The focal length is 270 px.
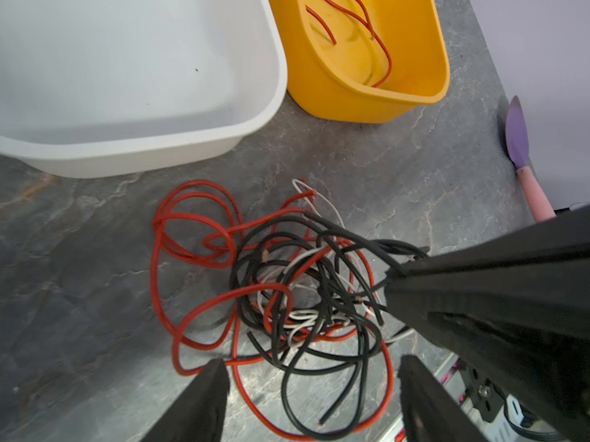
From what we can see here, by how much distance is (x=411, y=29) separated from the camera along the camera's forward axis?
28.0 centimetres

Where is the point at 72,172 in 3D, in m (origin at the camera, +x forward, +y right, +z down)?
(0.150, -0.117, -0.024)

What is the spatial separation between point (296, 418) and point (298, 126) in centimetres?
22.1

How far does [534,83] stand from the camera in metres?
0.44

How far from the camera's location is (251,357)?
196 mm

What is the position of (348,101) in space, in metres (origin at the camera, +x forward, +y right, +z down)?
(0.218, 0.044, -0.090)

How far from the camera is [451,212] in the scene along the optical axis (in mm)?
324

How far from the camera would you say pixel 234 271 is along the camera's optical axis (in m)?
0.20

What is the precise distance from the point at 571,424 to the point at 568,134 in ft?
1.85

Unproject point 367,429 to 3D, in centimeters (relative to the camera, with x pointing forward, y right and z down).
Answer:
(22.6, 6.1, 16.2)

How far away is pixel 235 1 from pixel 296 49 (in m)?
0.05

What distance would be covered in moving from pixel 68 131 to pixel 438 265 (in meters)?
0.21

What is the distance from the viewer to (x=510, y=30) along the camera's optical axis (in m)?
0.44

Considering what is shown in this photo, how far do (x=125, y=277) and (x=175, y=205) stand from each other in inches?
2.01

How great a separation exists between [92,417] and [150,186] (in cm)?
12.7

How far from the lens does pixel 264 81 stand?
0.18 meters

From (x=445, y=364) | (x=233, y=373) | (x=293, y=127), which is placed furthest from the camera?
(x=445, y=364)

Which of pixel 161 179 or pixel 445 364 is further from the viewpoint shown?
pixel 445 364

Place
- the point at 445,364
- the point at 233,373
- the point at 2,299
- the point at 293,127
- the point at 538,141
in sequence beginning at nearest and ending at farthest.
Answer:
the point at 2,299 → the point at 233,373 → the point at 293,127 → the point at 445,364 → the point at 538,141

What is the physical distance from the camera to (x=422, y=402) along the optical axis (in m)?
0.07

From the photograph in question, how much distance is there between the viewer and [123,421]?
0.16 metres

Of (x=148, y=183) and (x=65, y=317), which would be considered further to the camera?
(x=148, y=183)

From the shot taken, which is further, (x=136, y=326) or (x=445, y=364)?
(x=445, y=364)
